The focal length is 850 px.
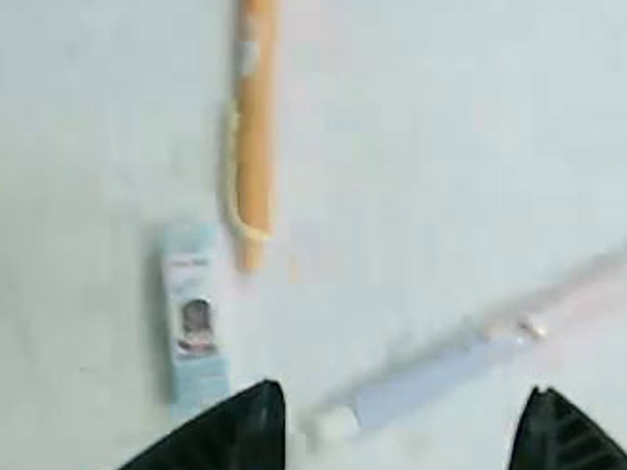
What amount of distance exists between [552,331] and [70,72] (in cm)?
18.7

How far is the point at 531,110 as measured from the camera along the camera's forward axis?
1.031 ft

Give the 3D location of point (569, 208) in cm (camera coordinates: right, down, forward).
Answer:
(9.3, -1.0, 31.0)

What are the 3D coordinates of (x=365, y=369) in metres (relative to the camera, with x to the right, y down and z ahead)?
(0.018, 0.047, 0.297)

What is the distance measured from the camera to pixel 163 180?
0.939ft

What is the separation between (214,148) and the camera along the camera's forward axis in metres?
0.289

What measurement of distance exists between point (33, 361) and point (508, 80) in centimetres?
19.3

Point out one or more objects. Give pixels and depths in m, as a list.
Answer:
- eraser (193, 316): 0.281 m
- pastel pen (473, 355): 0.297 m
- yellow pen (259, 70): 0.299 m

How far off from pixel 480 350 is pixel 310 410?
0.209ft

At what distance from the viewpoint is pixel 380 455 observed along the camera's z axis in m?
0.292

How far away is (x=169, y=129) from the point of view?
0.289 m

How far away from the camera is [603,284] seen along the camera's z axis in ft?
0.997

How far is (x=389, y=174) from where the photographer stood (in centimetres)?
30.7

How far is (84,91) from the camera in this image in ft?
0.948

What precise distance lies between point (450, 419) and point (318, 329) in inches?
2.24
